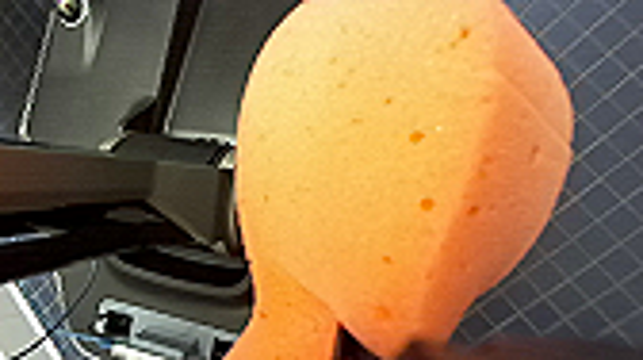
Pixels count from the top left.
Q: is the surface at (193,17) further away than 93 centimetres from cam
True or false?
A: false
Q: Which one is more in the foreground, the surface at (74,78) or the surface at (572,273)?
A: The nearer one is the surface at (74,78).
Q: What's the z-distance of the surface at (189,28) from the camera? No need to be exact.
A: Roughly 51 centimetres.
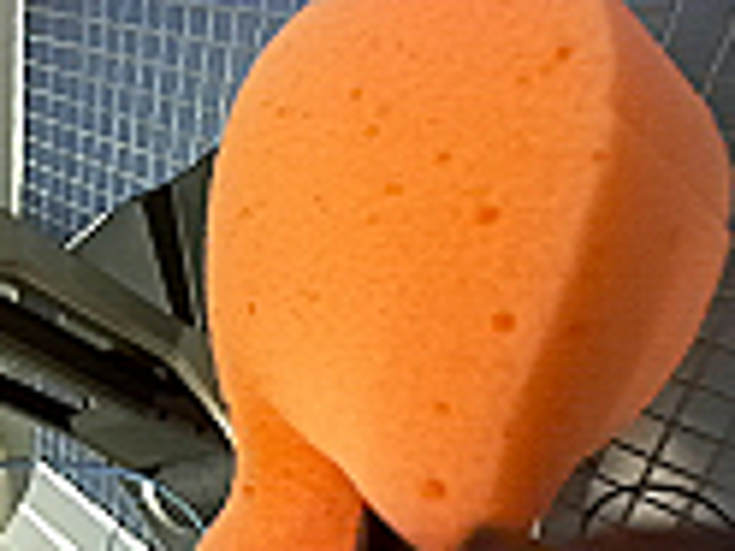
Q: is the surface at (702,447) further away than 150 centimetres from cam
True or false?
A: false
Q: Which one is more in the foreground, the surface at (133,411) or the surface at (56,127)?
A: The nearer one is the surface at (133,411).
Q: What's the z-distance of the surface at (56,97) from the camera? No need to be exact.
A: Roughly 101 centimetres.
